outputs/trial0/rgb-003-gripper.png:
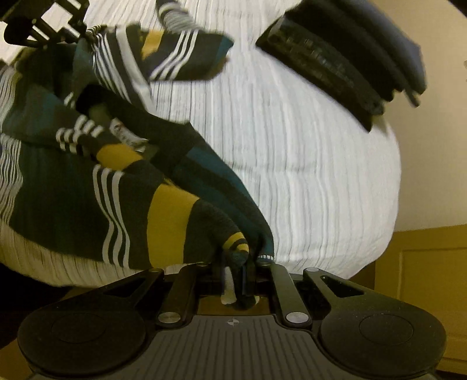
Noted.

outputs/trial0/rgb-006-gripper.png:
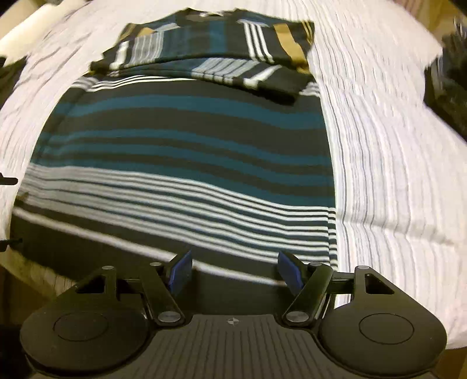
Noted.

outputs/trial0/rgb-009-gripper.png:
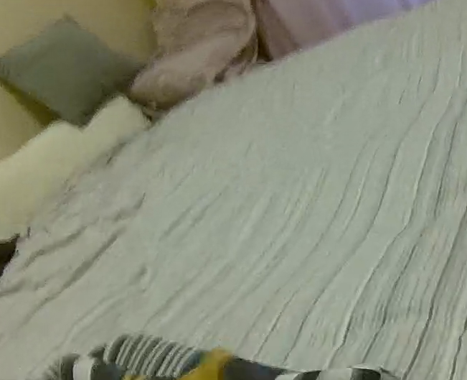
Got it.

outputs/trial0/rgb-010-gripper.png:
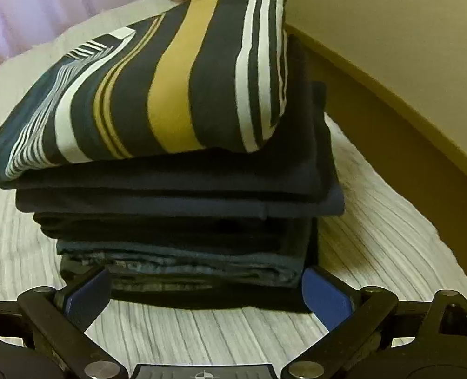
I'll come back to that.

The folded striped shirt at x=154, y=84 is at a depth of 236 millimeters.
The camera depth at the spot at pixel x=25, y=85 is 910 millimeters.
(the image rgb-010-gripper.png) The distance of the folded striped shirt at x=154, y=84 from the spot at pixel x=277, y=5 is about 161 millimeters.
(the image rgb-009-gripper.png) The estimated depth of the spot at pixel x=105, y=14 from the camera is 2112 millimeters.
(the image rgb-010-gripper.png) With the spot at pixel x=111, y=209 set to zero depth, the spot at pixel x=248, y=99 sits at -103 millimeters.
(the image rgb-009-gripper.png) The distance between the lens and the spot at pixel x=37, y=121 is 1749 millimeters.
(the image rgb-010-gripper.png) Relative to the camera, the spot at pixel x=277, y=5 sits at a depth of 306 millimeters.
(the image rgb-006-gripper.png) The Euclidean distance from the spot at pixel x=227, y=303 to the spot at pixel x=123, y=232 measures 106 millimeters.
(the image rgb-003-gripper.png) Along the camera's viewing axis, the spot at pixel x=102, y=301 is 59 millimeters out.
